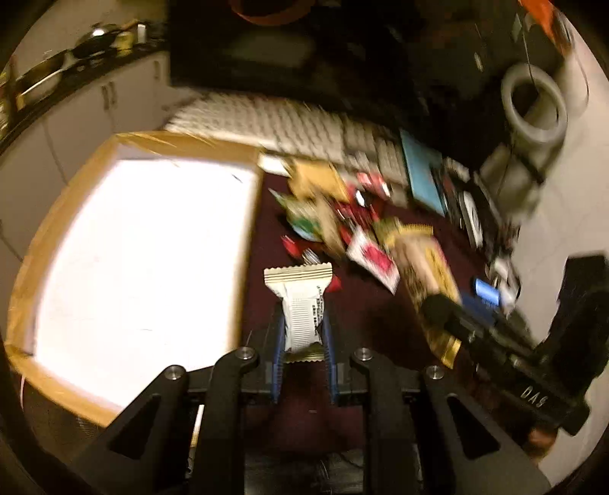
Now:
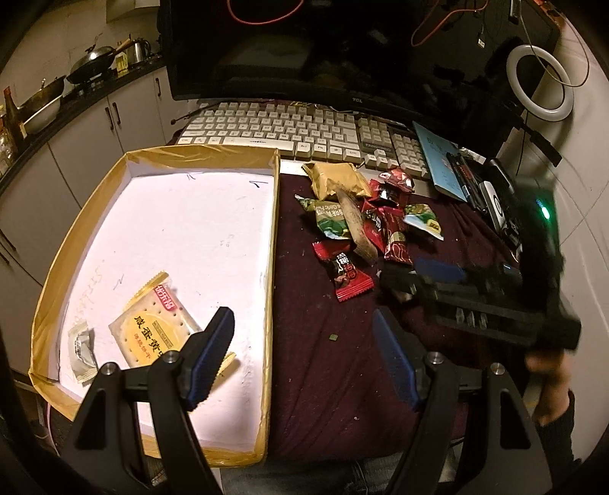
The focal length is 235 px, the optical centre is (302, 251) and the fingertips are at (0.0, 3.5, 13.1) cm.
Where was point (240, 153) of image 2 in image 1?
[224, 146]
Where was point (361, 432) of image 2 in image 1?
[317, 426]
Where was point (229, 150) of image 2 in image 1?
[214, 142]
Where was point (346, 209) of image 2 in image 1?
[322, 211]
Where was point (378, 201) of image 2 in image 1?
[354, 205]
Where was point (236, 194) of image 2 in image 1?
[218, 186]
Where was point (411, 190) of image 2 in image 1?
[387, 198]
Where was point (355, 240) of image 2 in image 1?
[326, 242]
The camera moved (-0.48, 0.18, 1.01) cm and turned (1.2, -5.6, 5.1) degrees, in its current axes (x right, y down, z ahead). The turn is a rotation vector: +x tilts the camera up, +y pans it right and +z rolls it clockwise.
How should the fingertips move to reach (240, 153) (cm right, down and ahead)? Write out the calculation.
In image 1: (224, 146)
Lens distortion: too large to triangulate
Estimated depth ≈ 27.1 cm
Right of the camera ≈ -7.8 cm
Down from the camera ≈ -12.5 cm
Offset = (right, down, depth) - fingertips = (-7.8, -12.5, 27.1) - (0.0, 3.5, 13.1) = (-7.8, -16.0, 14.0) cm
Would closing now pinch that exact spot? no
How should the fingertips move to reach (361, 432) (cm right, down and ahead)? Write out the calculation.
In image 1: (317, 426)
Lens distortion: too large to triangulate
Estimated depth ≈ 13.6 cm
Right of the camera ≈ 4.5 cm
Down from the camera ≈ 13.9 cm
Offset = (right, down, depth) - fingertips = (4.5, 13.9, 13.6) - (0.0, 3.5, 13.1) = (4.5, 10.4, 0.5) cm
Would closing now pinch that exact spot? no
